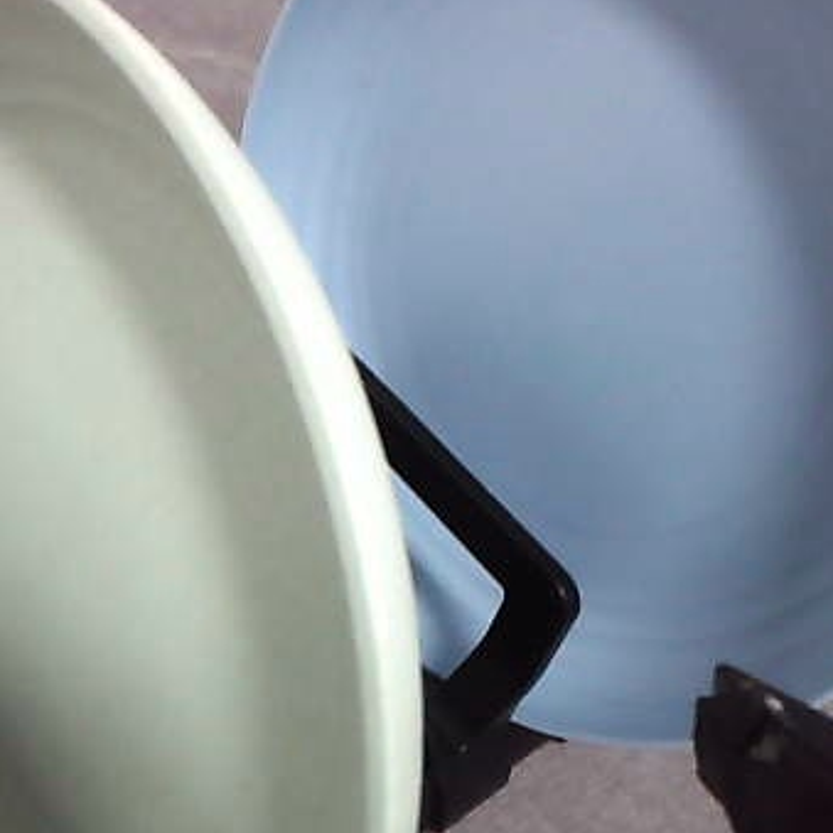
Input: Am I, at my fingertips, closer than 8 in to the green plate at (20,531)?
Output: Yes.
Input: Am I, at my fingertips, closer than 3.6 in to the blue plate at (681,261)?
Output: No.
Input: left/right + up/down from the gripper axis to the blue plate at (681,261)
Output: 3.1 in right; 1.2 in up.
